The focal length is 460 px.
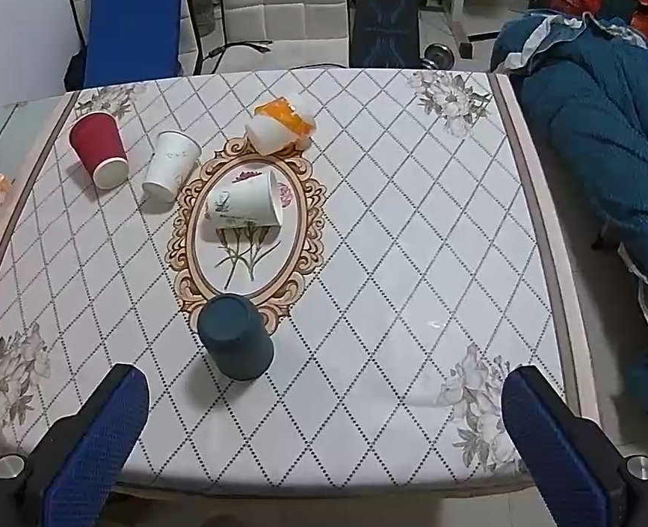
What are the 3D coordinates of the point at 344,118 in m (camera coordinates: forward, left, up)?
(0.727, -0.033, 0.236)

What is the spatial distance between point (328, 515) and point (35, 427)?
2.610ft

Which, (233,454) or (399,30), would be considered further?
(399,30)

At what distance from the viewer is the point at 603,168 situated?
3.839ft

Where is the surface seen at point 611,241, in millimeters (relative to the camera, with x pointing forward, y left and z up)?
(1381, -1001, 64)

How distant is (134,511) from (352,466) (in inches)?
35.53

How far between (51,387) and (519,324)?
600 mm

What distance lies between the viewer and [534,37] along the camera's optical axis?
1.491m

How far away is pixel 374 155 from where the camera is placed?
26.89 inches

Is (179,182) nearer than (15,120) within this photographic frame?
Yes

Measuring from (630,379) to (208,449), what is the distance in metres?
1.140

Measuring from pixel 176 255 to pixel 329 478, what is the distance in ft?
1.147

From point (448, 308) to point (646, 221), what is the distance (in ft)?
2.820

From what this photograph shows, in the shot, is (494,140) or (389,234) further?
(494,140)

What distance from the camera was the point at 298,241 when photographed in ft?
1.998

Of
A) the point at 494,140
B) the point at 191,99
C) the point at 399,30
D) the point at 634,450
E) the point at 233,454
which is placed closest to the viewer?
the point at 233,454

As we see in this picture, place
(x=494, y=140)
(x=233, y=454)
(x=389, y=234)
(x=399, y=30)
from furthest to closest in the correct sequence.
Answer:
(x=399, y=30)
(x=494, y=140)
(x=389, y=234)
(x=233, y=454)

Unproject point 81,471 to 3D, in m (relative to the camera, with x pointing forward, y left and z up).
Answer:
(0.083, 0.052, -0.046)

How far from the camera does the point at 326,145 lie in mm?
698

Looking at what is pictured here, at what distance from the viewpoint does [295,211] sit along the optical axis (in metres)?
0.633

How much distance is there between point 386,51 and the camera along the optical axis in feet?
5.682

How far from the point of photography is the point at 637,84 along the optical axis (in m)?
1.271

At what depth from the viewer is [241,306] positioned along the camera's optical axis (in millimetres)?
451
